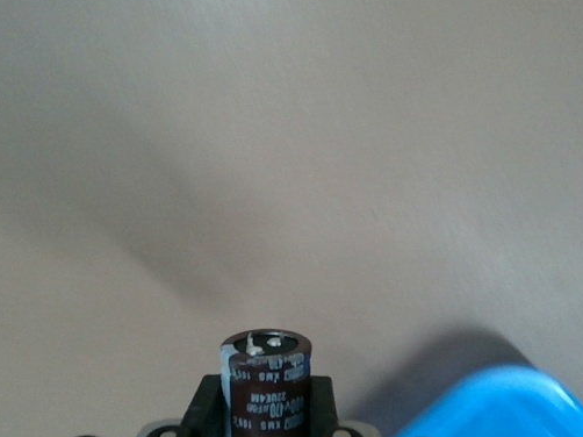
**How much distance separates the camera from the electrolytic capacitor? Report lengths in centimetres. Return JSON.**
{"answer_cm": 13.9}

